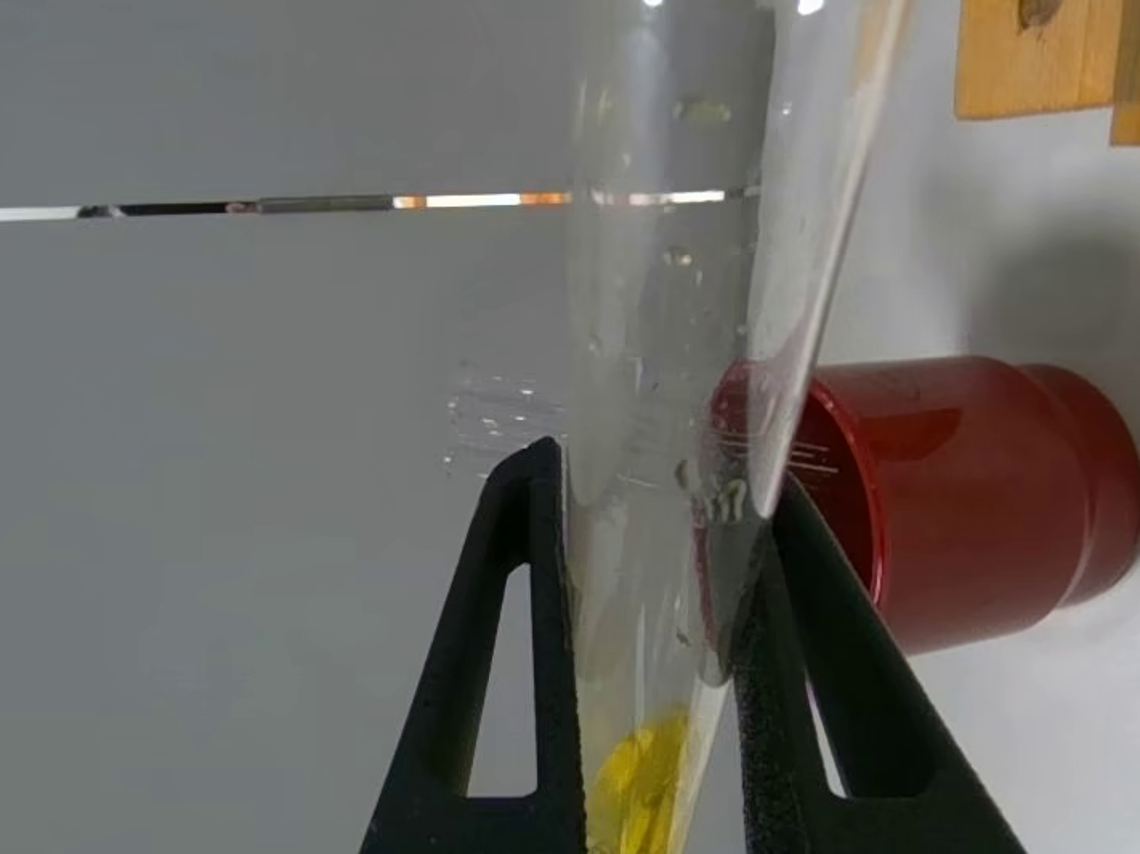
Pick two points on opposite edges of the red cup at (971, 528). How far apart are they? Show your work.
Physical span ~ 7.3 cm
Opposite edges: (959, 357), (979, 638)
Span in the image = sqrt((979 - 959)**2 + (638 - 357)**2) = 282 px
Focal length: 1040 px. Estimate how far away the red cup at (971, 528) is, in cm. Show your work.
Depth = focal length * physical span / span in the image = 1040 * 7.3 / 282 = 26.9 cm
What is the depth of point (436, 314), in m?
0.37
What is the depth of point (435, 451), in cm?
38.6
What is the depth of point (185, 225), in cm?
33.6
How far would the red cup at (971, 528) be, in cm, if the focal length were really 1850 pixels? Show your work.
Depth = focal length * physical span / span in the image = 1850 * 7.3 / 282 = 47.9 cm
